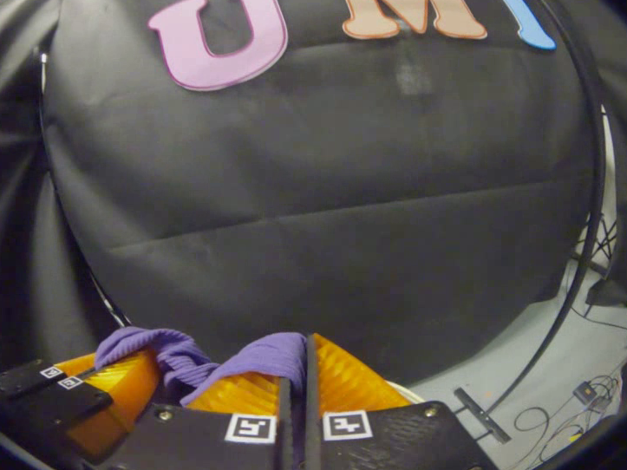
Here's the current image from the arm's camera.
- the spot at pixel column 282, row 81/the spot at pixel column 321, row 377 closer to camera: spot at pixel column 321, row 377
- the spot at pixel column 432, row 329 z-depth (centimetres): 65.5
- the spot at pixel column 526, row 233 depth from viewpoint (centimetres): 55.2
- the spot at pixel column 316, row 137 range from camera (centimetres): 45.7
- the spot at pixel column 245, row 275 camera depth (centimetres): 53.8
- the spot at pixel column 399, row 401 depth value (centimetres): 7.9
